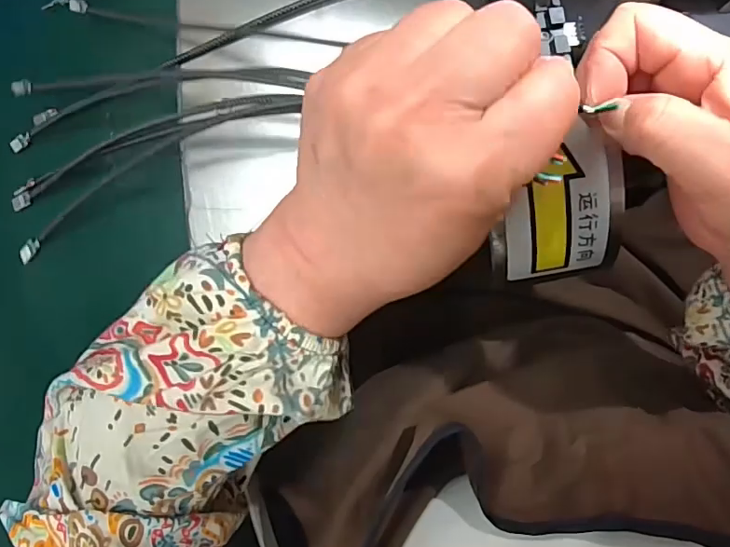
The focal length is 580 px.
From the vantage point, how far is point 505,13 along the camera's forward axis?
14.2cm

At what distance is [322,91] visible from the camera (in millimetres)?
167

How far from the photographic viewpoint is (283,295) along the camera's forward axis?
7.81 inches

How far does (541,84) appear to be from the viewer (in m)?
0.147

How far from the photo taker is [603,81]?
0.577 feet

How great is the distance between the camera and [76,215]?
0.331m

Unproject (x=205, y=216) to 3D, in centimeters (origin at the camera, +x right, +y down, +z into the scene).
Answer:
(-8.3, -2.8, 28.8)

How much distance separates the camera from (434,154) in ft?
0.482

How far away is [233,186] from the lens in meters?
0.285

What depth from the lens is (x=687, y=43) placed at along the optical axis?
15.9 centimetres

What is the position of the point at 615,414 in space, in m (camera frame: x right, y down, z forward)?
(0.114, 0.067, 0.242)
